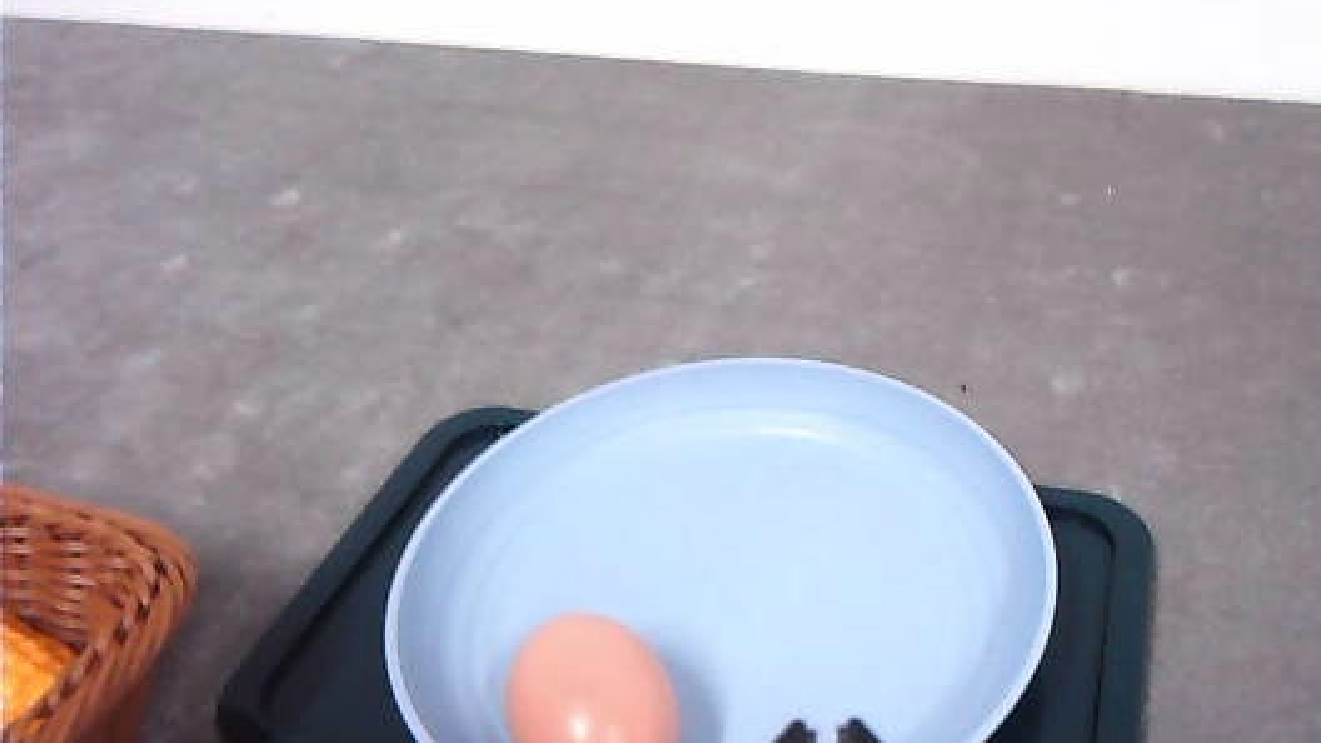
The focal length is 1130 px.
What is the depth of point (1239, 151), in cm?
58.9
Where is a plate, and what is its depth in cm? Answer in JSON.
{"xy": [826, 546], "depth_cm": 37.5}
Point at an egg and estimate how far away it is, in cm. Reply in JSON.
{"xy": [591, 709], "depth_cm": 28.9}
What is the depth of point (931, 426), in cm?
38.8
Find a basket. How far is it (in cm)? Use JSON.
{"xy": [96, 579], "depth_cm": 32.1}
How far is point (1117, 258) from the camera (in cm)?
51.9
